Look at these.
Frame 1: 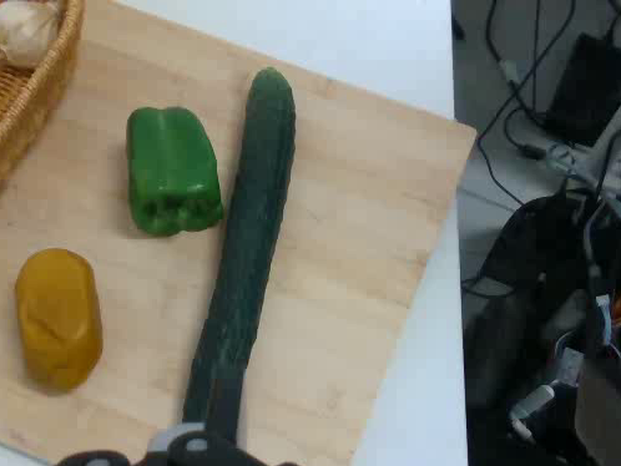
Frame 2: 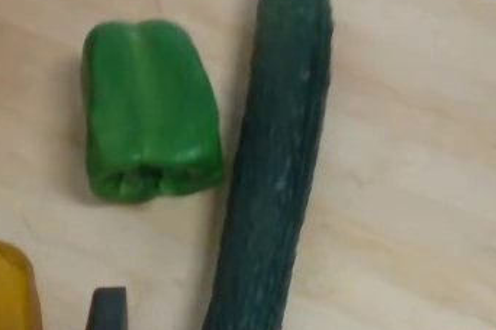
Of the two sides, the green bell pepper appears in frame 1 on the left.
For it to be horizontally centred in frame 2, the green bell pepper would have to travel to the right.
